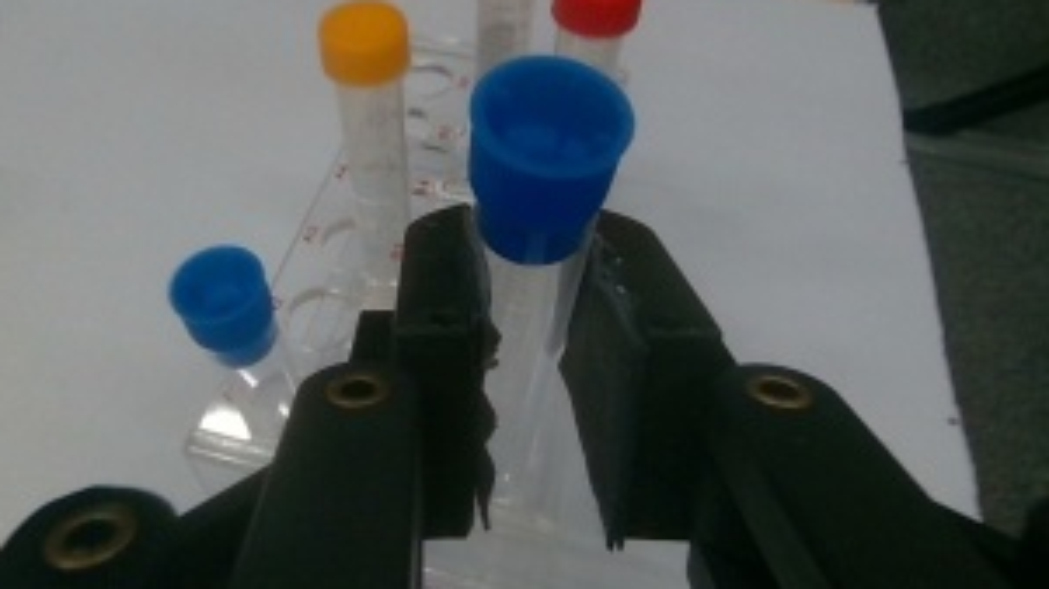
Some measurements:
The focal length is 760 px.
<question>If a marble started at the orange cap at (364, 26) and rolled straight toward the right edge of the photo, would it cross the photo's centre line?</question>
<answer>yes</answer>
<question>Does nudging the orange cap at (364, 26) toward the right edge of the picture mean closing in on the blue cap at (548, 109) sideways?</question>
<answer>yes</answer>
